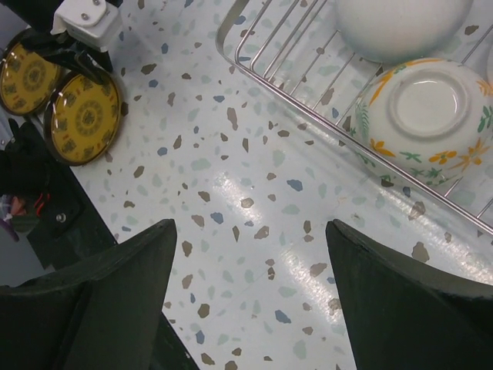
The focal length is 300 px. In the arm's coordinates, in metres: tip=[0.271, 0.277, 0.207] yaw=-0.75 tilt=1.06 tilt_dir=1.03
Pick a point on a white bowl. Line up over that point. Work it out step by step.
White bowl: at (387, 31)
Spot straight below the gripper: (313, 231)
Error right in the image: about 0.080 m
Error up in the image: about 0.168 m
Image right, in the arm's axes = (cos(yaw), sin(yaw)) = (cos(-0.75), sin(-0.75)) = (0.732, -0.682)
Image up, in the arm's axes = (-sin(yaw), cos(yaw)) = (0.682, 0.732)
Move = error right * image right + error up * image up = 0.080 * (0.732, -0.682) + 0.168 * (0.682, 0.732) = (0.173, 0.068) m
New position = tip + move = (0.271, 0.277) + (0.173, 0.068) = (0.444, 0.345) m
Length of the move = sqrt(0.173^2 + 0.068^2) = 0.186 m
Already lined up (within 0.02 m)? 0.186 >= 0.02, so no
